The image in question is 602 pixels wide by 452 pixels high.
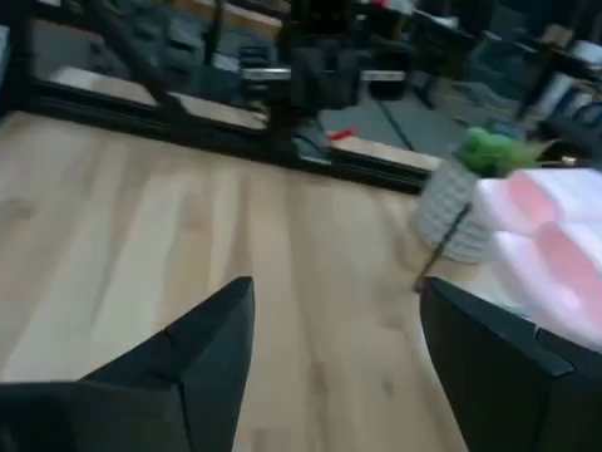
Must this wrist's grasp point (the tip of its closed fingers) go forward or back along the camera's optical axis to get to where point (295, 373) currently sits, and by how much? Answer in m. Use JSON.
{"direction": "forward", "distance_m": 0.252}

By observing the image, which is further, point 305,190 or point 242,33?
point 242,33

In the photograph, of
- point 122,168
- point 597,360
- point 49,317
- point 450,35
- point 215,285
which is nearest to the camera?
point 597,360

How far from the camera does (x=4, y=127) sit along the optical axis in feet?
1.67

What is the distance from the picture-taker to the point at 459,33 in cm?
438.3

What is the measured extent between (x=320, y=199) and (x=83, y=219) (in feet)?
1.02

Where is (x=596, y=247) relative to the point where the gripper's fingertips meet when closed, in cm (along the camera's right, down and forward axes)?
(18.3, -0.4, 15.5)

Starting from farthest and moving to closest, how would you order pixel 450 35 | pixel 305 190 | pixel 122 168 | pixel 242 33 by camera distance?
pixel 450 35 > pixel 242 33 > pixel 305 190 > pixel 122 168

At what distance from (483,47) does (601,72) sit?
1.49 m

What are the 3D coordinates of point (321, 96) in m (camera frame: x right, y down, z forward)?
(0.021, -0.127, 0.401)

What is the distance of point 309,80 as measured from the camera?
1.332 ft

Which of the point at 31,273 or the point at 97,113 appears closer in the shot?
the point at 31,273

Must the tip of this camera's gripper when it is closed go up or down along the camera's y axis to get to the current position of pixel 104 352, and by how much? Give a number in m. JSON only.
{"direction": "down", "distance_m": 0.081}

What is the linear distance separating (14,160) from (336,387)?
0.43 metres

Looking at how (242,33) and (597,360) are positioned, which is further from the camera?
(242,33)

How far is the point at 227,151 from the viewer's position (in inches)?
24.32

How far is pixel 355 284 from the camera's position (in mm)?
479

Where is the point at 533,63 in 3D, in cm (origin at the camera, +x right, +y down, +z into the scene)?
(239.0, -166.8, 411.4)

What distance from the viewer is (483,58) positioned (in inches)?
182.75

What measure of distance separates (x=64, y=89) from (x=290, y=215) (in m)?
0.38

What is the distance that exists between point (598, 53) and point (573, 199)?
162.52 inches

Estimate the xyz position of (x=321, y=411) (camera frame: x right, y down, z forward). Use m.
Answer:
(0.017, 0.154, 0.340)

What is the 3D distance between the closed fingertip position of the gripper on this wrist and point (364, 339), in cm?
32.7

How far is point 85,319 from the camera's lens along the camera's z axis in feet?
1.12

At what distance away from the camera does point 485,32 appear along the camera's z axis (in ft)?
14.73

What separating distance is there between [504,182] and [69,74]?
2.130 feet

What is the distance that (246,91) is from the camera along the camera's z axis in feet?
1.41
